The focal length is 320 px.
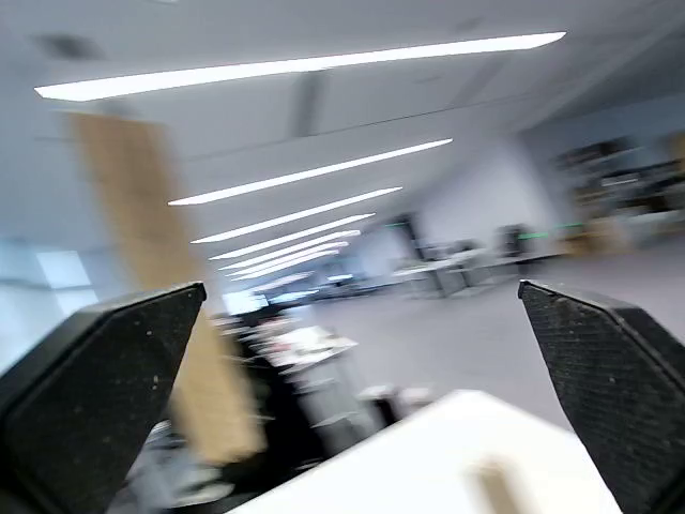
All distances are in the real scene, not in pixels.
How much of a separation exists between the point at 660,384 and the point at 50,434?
10.6cm

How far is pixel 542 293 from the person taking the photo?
0.087 meters

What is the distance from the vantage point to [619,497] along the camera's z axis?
0.211ft

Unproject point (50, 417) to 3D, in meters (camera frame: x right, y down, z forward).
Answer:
(-0.054, 0.026, 0.058)

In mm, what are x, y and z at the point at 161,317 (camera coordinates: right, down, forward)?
(-47, 11, 78)

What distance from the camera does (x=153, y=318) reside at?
76 mm

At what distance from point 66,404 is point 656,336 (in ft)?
0.354

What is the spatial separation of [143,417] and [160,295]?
0.028 meters

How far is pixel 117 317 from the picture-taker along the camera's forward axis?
0.066 m

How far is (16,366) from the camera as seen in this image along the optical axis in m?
0.060

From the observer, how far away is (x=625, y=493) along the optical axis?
2.45 inches

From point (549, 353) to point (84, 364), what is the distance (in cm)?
10.7

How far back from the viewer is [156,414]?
77 millimetres

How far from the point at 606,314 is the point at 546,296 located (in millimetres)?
22

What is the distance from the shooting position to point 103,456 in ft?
0.217

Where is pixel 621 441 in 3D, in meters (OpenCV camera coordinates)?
(0.052, 0.033, 0.063)

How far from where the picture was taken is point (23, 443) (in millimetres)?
53

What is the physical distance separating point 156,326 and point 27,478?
0.109ft
